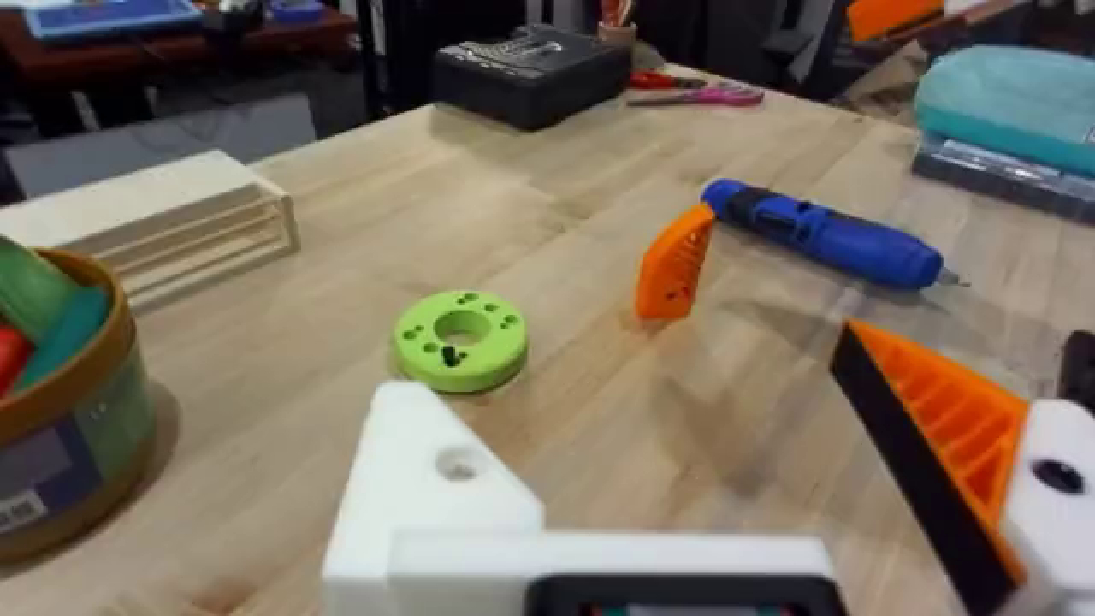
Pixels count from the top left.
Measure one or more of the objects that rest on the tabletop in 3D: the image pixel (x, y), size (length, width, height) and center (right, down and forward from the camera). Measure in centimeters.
green plastic ring: [449, 341]; [8.4, 8.1, 2.7]; [-5.8, 2.3, 41.5] cm

